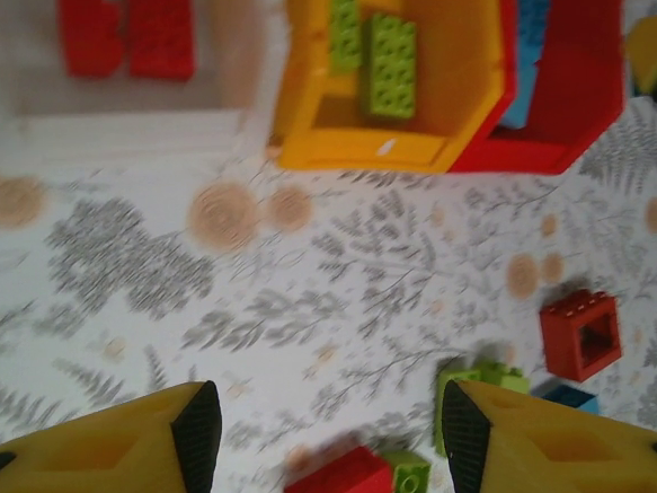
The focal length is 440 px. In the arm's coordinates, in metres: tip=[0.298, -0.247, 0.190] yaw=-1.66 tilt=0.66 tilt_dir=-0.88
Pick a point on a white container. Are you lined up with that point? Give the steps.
White container: at (245, 37)
Spot straight below the gripper: (180, 302)
Gap right in the image ≈ 0.022 m
Gap up in the image ≈ 0.131 m
Image right, in the arm's axes = (cos(yaw), sin(yaw)) = (cos(-1.66), sin(-1.66)) = (-0.089, -0.996)
Image up, in the arm's axes = (-sin(yaw), cos(yaw)) = (0.996, -0.089)
Move = gap right × image right + gap up × image up = 0.022 × (-0.089, -0.996) + 0.131 × (0.996, -0.089) = (0.129, -0.034) m
Goal = tip + move = (0.298, -0.247) + (0.129, -0.034) = (0.427, -0.281) m
Distance to move = √(0.129² + (-0.034)²) = 0.133 m
Lined up (within 0.02 m)? 0.133 ≥ 0.02, so no
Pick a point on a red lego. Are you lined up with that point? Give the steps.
Red lego: at (580, 352)
Spot straight below the gripper: (180, 302)
Gap right in the image ≈ 0.345 m
Gap up in the image ≈ -0.074 m
Image right, in the arm's axes = (cos(yaw), sin(yaw)) = (cos(-1.66), sin(-1.66)) = (-0.089, -0.996)
Image up, in the arm's axes = (-sin(yaw), cos(yaw)) = (0.996, -0.089)
Move = gap right × image right + gap up × image up = 0.345 × (-0.089, -0.996) + (-0.074) × (0.996, -0.089) = (-0.104, -0.337) m
Goal = tip + move = (0.298, -0.247) + (-0.104, -0.337) = (0.194, -0.584) m
Distance to move = √((-0.104)² + (-0.337)²) = 0.353 m
Lined up (within 0.02 m)? 0.353 ≥ 0.02, so no
